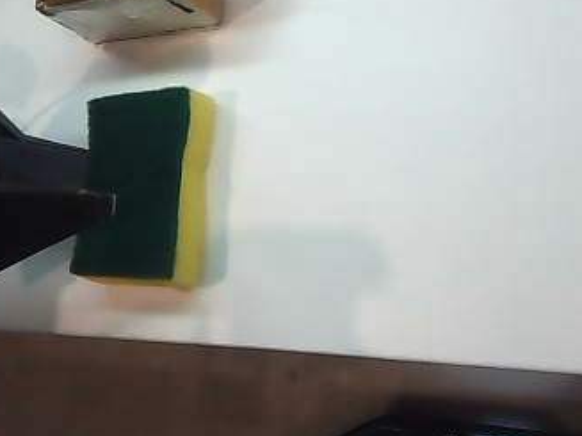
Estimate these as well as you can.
Can you measure the spot at pixel (283, 362) to the sponge at pixel (145, 185) in meters?

Around 0.9 m.

ok so the spot at pixel (56, 351) and the spot at pixel (476, 57), which one is further away from the camera in this shot

The spot at pixel (56, 351) lies farther out.

Depth to the spot at pixel (64, 328), please. Report lengths in meters.

That's 0.5 m.

Quick check: how far is the spot at pixel (476, 57) from the spot at pixel (98, 360) in meters?

They're about 1.2 m apart.

Which has the lower depth value, the spot at pixel (283, 362) or the sponge at pixel (145, 185)?

The nearer one is the sponge at pixel (145, 185).

distance from camera to the spot at pixel (166, 383) in meters?

About 1.4 m.

How far from the spot at pixel (64, 328) is the spot at pixel (166, 383) in meters?

0.9 m or so.

